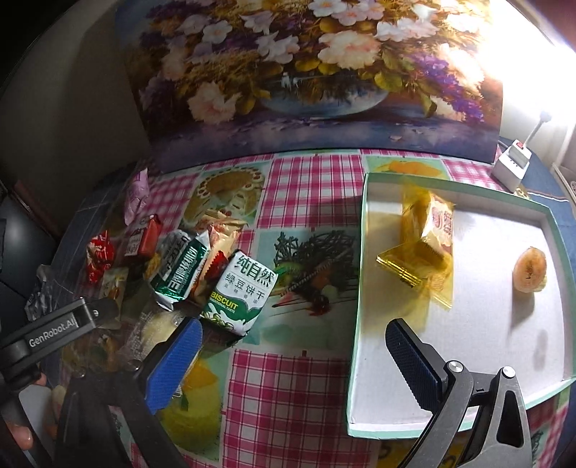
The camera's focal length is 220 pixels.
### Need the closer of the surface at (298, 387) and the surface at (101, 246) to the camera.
surface at (298, 387)

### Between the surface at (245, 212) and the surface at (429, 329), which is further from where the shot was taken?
surface at (245, 212)

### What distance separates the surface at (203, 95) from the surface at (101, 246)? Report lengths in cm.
27.4

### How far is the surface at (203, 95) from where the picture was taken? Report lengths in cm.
24.4

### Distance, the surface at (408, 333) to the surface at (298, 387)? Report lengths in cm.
10.6

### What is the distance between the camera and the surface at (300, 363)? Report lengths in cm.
16.1

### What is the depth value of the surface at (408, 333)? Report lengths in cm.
8.6

